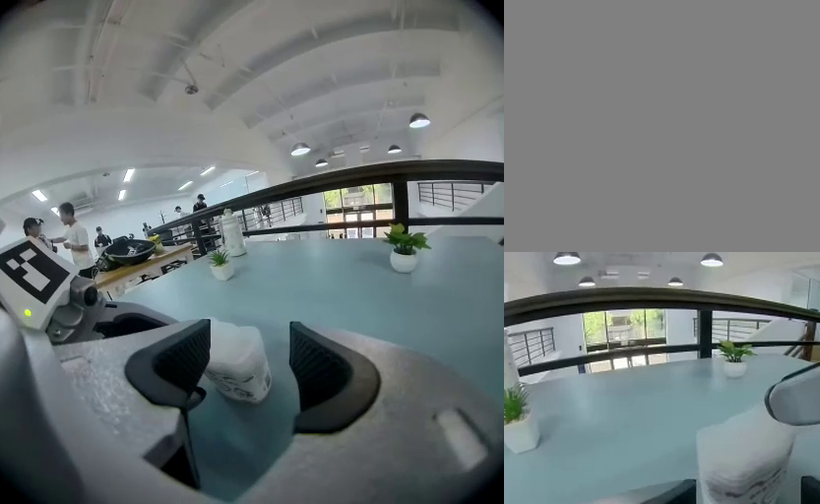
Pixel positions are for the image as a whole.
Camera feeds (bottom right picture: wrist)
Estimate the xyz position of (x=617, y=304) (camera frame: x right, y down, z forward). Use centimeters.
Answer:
(-16.6, -25.4, 67.3)

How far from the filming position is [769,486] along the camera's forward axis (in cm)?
8.8

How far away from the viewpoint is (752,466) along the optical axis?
0.083 m

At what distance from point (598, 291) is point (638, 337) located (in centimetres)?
607.8

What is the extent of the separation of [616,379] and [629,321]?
6272 mm

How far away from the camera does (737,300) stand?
2.486 feet

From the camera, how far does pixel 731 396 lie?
338 millimetres

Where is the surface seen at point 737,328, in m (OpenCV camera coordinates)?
(2.020, -1.464, 4.789)

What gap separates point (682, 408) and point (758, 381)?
222 millimetres

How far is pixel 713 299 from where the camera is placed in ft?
2.399

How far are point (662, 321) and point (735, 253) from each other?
3.115 meters

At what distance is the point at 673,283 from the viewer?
5.860 m

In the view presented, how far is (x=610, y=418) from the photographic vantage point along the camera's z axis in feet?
1.044

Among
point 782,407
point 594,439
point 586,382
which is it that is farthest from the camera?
point 586,382

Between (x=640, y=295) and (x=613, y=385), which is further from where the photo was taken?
(x=640, y=295)

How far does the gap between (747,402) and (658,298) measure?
0.542 metres

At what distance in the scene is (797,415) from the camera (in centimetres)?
7.0

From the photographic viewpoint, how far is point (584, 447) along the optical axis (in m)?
0.249

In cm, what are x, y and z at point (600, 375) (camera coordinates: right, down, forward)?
(-18.4, -1.0, 59.0)

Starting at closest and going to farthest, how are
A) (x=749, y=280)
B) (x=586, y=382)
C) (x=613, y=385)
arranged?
(x=613, y=385), (x=586, y=382), (x=749, y=280)

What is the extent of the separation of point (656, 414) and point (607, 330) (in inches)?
261.14

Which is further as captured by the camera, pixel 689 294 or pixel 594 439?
pixel 689 294

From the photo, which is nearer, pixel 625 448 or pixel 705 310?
pixel 625 448
